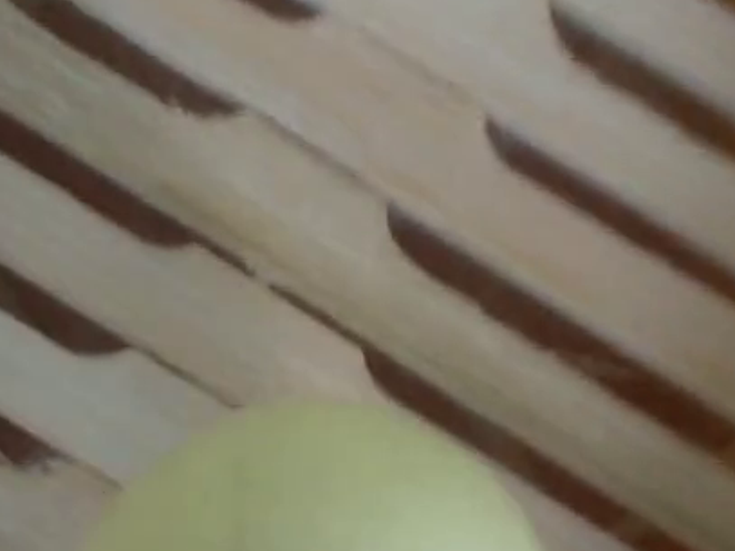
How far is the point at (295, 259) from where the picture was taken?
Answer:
About 183 mm
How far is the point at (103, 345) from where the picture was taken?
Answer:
About 179 mm
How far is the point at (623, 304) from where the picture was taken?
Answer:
About 183 mm
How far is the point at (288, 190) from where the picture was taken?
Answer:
About 184 mm
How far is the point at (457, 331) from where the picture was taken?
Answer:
About 183 mm
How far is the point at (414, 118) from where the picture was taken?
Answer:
About 184 mm
